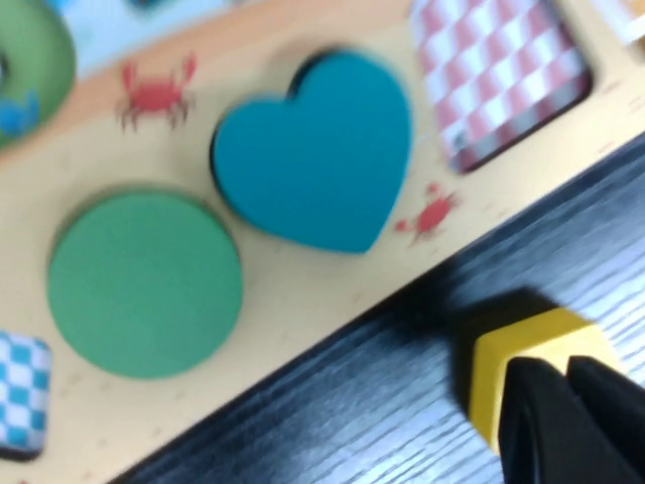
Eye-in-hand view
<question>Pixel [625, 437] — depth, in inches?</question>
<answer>Roughly 3.7 inches.</answer>
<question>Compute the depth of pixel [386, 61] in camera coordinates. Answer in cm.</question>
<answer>Roughly 11.3 centimetres.</answer>
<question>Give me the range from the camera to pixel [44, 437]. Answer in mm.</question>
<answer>Roughly 122 millimetres.</answer>
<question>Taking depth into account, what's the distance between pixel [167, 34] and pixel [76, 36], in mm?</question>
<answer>Roughly 15 millimetres.</answer>
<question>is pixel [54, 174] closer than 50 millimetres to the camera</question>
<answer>Nope.</answer>
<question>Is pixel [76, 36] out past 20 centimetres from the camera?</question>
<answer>Nope.</answer>
